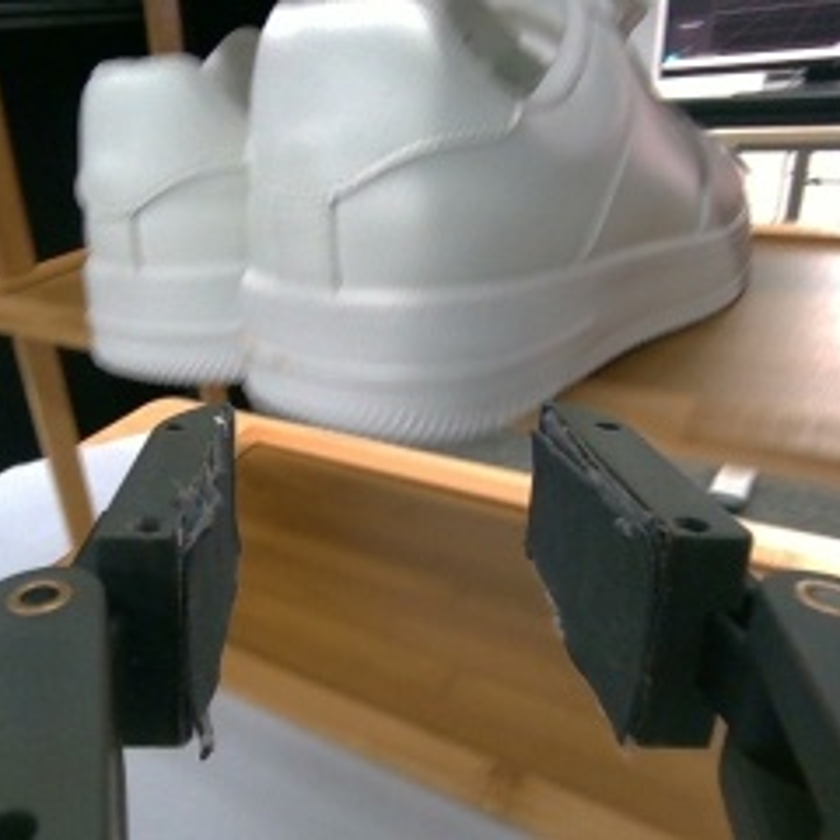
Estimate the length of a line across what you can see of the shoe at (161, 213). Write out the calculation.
Actual size: about 9.8 cm
Edges: (154, 379), (169, 57)
Apparent size = sqrt((169 - 154)^2 + (379 - 57)^2) = 322 px
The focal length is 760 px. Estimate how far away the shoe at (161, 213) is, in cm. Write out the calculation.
Distance = focal length * actual size / apparent size = 760 * 9.8 / 322 = 23.1 cm
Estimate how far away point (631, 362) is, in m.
0.242
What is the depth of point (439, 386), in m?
0.199
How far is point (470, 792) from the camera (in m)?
0.310
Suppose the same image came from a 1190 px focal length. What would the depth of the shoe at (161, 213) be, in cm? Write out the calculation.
Distance = focal length * actual size / apparent size = 1190 * 9.8 / 322 = 36.2 cm
